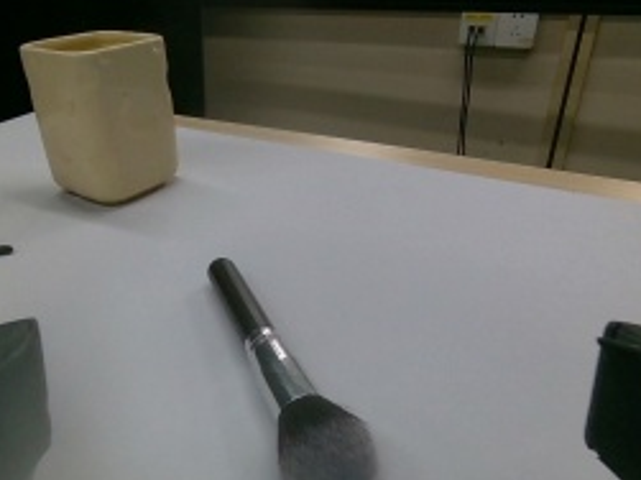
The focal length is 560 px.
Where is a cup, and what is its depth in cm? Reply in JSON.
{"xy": [98, 70], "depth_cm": 36.4}
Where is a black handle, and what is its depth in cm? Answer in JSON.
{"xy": [243, 310], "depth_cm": 26.8}
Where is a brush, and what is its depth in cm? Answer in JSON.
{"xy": [328, 460], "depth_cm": 17.9}
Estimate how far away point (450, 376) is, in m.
0.242
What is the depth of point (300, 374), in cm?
22.2
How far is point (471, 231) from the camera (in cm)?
35.5
